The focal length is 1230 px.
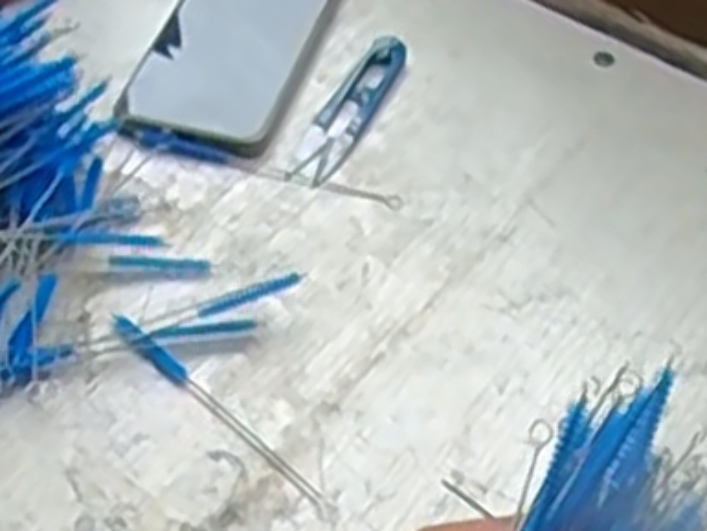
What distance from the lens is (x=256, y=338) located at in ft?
1.678

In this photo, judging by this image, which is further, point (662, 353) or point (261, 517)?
point (662, 353)

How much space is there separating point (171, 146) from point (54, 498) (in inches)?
7.58

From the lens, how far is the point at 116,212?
549mm

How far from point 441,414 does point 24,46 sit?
24.9 cm

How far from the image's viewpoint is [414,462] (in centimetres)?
47.4

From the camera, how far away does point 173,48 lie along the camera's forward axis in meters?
1.115

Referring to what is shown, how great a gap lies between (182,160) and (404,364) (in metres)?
0.156

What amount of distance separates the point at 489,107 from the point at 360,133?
67mm

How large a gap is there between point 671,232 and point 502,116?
0.343 ft

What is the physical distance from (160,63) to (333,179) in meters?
0.573

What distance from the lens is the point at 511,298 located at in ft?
1.737

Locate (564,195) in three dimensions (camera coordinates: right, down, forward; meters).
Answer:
(0.098, -0.032, 0.571)

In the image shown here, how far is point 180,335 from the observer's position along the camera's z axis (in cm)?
50.8

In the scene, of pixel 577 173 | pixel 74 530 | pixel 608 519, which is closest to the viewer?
pixel 608 519

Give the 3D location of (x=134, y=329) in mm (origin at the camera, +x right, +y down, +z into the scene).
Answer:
(-91, 27, 511)

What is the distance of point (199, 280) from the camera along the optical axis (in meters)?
0.531

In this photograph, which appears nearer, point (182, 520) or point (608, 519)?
point (608, 519)

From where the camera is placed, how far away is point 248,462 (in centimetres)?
47.2

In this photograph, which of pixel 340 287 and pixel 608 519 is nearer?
pixel 608 519

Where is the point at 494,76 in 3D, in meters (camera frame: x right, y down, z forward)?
(0.073, -0.097, 0.630)

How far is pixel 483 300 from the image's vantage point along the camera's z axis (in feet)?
1.732

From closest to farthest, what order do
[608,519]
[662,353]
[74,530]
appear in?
[608,519]
[74,530]
[662,353]
